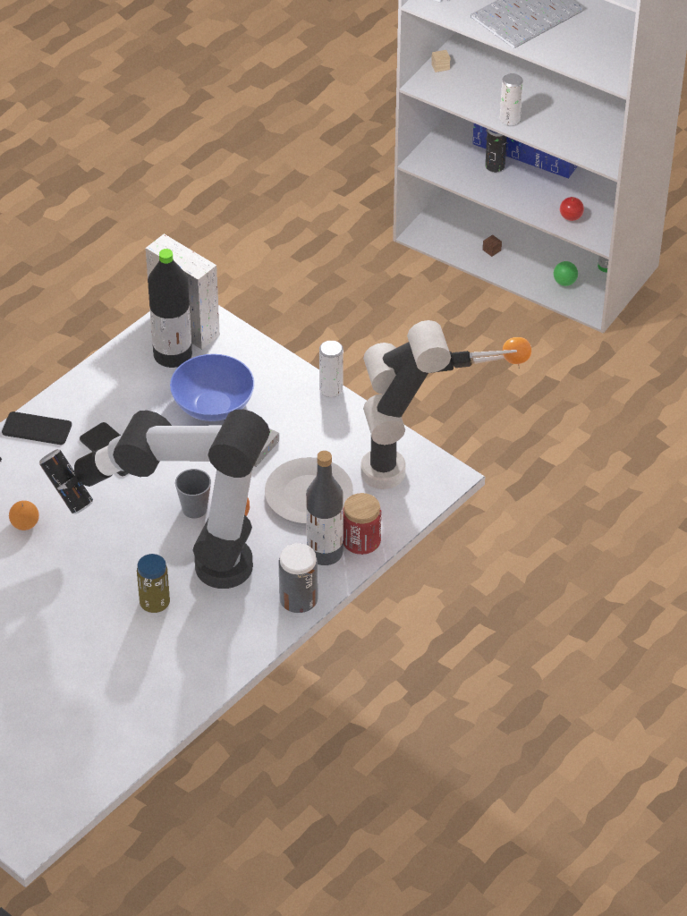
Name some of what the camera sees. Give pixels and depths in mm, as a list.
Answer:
- can [60,476]: 5220 mm

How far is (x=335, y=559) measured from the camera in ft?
17.30

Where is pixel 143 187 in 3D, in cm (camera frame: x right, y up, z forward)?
(-56.2, 76.1, 706.1)

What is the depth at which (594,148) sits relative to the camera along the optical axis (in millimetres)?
6358

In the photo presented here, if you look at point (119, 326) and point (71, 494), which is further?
point (119, 326)

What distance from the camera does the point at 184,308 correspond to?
5551 millimetres

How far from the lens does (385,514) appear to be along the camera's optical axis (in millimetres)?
5371

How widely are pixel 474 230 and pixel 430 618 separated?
136.8 centimetres

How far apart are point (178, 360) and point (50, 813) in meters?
1.22

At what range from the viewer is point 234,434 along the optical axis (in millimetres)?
4918

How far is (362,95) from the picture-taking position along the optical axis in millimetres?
7332

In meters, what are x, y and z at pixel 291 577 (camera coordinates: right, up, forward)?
(-0.106, -0.242, 5.102)

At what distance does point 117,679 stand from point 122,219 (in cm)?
220.2

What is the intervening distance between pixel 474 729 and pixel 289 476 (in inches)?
32.03

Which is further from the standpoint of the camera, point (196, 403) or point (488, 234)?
point (488, 234)

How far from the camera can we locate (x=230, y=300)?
266.06 inches

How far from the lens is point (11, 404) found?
21.314 ft

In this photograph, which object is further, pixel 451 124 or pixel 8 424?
pixel 451 124
